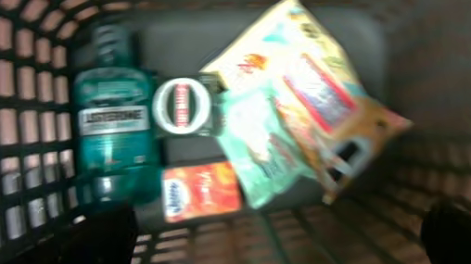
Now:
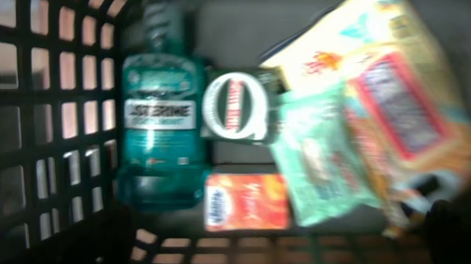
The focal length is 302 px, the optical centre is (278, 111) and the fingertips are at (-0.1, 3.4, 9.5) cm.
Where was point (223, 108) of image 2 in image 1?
[172, 109]
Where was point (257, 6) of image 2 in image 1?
[193, 24]
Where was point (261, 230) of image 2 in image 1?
[217, 214]
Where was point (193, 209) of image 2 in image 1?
[152, 204]
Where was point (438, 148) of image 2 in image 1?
[349, 119]
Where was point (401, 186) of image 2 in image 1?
[327, 155]
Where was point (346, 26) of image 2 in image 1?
[266, 34]
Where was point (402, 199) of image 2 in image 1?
[330, 166]
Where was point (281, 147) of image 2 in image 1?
[226, 138]
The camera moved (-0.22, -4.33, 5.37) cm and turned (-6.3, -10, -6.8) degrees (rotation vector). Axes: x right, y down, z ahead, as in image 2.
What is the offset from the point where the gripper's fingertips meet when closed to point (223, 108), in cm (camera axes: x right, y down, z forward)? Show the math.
Same point in image 1: (172, 109)
Lens distortion: small
Without the rotation = (172, 109) rotated by (6.3, 10, 6.8) degrees = (230, 67)
Disparity in y = 67 - 108 = -41 px
Pixels from centre = 67 - 111 = -44 px
Depth = (focal length · move down - pixels from centre · move ahead) / disparity = (302 · (-4.33) - (-44) · 5.37) / (-41) = (-1307.66 - (-236.28)) / (-41) = -1071.38 / (-41) = 26.1 cm
Right of the camera = (x - centre x) · depth / focal length = (223 - 278) · 26.1 / 302 = -4.8 cm
Down from the camera = (y - centre y) · depth / focal length = (108 - 111) · 26.1 / 302 = -0.3 cm
From the fingertips = (right, down, depth) - fingertips = (-4.8, -0.3, 26.1) - (-0.1, 3.4, 9.5) = (-4.7, -3.7, 16.6) cm
Would the fingertips close on that exact spot? no
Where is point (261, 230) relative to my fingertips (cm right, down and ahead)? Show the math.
Same point in image 1: (217, 214)
Lens distortion: small
Without the rotation = (217, 214) rotated by (6.3, 10, 6.8) degrees = (262, 172)
Disparity in y = 172 - 230 = -58 px
Pixels from centre = 172 - 111 = 61 px
Depth = (focal length · move down - pixels from centre · move ahead) / disparity = (302 · (-4.33) - 61 · 5.37) / (-58) = (-1307.66 - 327.57) / (-58) = -1635.23 / (-58) = 28.2 cm
Right of the camera = (x - centre x) · depth / focal length = (261 - 278) · 28.2 / 302 = -1.6 cm
Down from the camera = (y - centre y) · depth / focal length = (230 - 111) · 28.2 / 302 = 11.1 cm
From the fingertips = (right, down, depth) - fingertips = (-1.6, 11.1, 28.2) - (-0.1, 3.4, 9.5) = (-1.5, 7.7, 18.7) cm
Would the fingertips close on that exact spot? no
